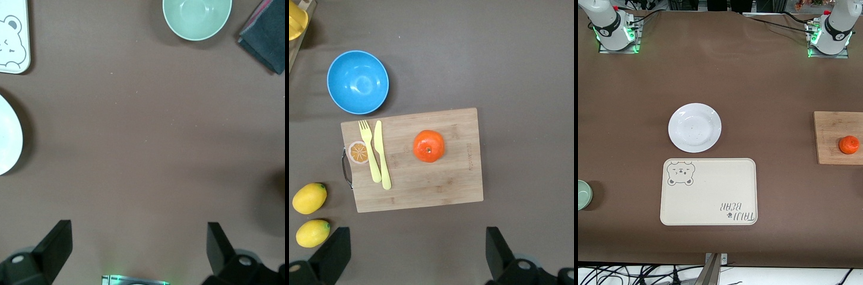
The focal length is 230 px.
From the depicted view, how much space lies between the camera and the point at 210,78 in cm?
47.5

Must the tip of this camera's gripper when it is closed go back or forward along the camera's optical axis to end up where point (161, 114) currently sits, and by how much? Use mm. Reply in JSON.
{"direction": "forward", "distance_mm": 343}

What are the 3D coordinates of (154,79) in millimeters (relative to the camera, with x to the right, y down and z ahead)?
(26, -134, 486)

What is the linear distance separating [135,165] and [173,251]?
26.8cm

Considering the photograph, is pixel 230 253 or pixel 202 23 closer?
pixel 230 253

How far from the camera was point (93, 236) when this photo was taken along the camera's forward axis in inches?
24.39

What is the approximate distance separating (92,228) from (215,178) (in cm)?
34.5

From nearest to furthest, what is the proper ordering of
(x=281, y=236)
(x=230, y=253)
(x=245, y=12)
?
1. (x=230, y=253)
2. (x=245, y=12)
3. (x=281, y=236)

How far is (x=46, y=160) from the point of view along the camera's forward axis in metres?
0.564

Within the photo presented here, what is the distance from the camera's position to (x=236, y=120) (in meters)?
0.496

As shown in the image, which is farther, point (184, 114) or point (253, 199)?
point (253, 199)

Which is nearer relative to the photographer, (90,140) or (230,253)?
(230,253)

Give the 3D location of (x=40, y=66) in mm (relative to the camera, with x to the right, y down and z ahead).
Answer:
(-216, -162, 499)

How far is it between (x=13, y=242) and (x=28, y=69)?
18.40 inches

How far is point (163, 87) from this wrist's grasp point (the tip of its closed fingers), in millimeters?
374

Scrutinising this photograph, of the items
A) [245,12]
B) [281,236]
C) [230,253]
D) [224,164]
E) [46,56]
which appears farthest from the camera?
[281,236]

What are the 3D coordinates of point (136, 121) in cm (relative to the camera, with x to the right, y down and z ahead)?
(-1.3, -4.7, 51.7)

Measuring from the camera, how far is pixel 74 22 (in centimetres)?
46.8

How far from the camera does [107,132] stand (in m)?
0.530

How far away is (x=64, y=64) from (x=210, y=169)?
0.401m

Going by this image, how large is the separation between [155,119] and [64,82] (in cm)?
21.3

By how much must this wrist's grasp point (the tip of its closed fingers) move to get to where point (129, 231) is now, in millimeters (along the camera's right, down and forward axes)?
(-34, 173, 441)

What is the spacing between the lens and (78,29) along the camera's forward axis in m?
0.471

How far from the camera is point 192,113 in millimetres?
500

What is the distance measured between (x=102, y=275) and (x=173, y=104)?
0.521 metres

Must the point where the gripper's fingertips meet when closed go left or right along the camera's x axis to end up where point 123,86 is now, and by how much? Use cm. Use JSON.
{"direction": "left", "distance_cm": 4.0}

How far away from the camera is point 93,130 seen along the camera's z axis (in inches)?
20.91
